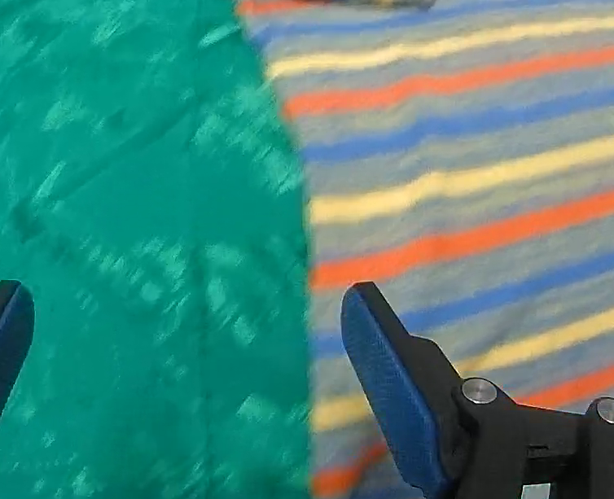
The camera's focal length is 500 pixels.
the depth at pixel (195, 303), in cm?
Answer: ~20cm.
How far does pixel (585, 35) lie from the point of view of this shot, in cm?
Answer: ~24cm.
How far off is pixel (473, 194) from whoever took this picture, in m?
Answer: ~0.20m.
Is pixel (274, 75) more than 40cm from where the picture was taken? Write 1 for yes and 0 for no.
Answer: 0
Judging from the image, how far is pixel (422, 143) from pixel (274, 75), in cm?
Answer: ~8cm.
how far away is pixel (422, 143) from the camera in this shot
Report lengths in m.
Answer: ~0.21m.
